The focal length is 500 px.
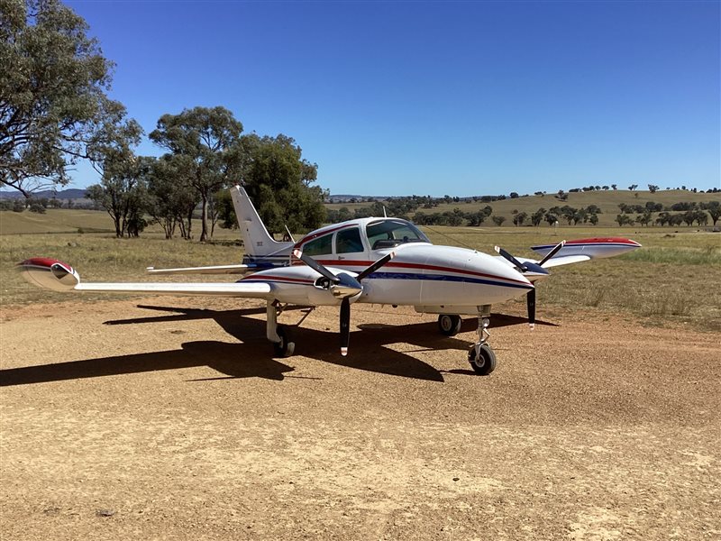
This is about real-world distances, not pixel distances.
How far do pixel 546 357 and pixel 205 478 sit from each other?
746 centimetres

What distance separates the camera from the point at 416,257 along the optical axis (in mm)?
9734

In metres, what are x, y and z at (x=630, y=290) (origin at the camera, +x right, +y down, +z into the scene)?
(10.92, 0.82, 20.17)

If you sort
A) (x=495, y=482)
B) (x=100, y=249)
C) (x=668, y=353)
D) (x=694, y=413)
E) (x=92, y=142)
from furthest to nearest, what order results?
(x=100, y=249) > (x=92, y=142) > (x=668, y=353) > (x=694, y=413) > (x=495, y=482)

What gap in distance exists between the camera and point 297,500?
4.93 meters

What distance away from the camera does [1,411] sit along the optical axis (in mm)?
7656

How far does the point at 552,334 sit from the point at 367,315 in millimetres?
5664

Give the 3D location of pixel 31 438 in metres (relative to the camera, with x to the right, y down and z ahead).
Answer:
(-4.37, 2.23, 6.61)

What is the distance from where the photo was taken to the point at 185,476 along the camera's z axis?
5.48 m

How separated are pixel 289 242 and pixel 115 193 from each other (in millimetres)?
61037

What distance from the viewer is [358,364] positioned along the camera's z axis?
10273mm

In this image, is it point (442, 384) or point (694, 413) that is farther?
point (442, 384)

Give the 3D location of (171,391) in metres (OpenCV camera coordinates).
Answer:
(-3.27, 2.10, 8.64)

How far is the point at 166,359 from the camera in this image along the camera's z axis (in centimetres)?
1079

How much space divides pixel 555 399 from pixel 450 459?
288cm

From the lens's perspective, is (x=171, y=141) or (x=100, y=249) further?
(x=171, y=141)

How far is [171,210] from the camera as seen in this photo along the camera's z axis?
7188 centimetres

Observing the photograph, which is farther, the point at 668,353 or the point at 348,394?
the point at 668,353

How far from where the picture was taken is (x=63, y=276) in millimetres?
7586

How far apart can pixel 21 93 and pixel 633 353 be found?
1191 inches

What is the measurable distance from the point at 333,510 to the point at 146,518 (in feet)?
5.64

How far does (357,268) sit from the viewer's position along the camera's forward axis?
36.0 feet

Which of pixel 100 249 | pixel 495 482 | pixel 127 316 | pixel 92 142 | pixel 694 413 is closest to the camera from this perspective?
pixel 495 482
